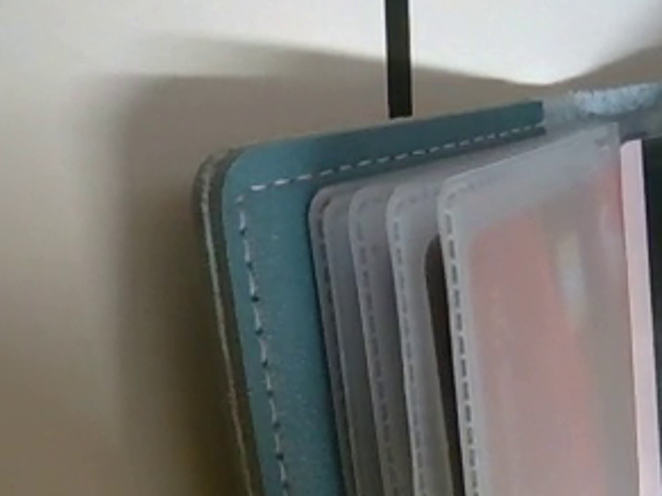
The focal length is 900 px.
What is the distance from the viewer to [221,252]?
0.262 ft

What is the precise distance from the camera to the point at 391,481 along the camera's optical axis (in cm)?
8.8

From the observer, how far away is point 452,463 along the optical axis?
0.09m

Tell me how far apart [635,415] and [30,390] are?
0.290 feet

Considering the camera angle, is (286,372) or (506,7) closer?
(286,372)

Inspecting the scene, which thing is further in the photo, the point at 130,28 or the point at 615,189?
the point at 615,189

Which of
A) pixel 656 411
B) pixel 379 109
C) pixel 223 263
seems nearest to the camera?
pixel 223 263

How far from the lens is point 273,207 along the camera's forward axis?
3.26 inches

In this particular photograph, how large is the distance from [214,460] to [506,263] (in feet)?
0.12

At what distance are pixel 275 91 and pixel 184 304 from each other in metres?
0.02

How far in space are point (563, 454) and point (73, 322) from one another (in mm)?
60

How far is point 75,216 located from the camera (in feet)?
0.26

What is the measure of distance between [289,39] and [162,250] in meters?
0.03

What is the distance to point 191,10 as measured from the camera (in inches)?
3.42

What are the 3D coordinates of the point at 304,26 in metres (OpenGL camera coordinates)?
(-0.003, 0.023, -0.097)

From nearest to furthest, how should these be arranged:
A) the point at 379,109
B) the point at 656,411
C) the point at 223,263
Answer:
the point at 223,263 → the point at 379,109 → the point at 656,411

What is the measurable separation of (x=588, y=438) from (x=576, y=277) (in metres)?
0.02

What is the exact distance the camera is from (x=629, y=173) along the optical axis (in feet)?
0.41

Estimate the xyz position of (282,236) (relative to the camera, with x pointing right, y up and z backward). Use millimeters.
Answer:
(-5, 1, -83)

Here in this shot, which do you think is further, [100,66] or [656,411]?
[656,411]

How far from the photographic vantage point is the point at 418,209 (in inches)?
3.39

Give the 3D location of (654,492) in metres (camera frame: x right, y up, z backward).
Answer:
(0.049, -0.037, -0.131)

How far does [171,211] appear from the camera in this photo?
8.5cm
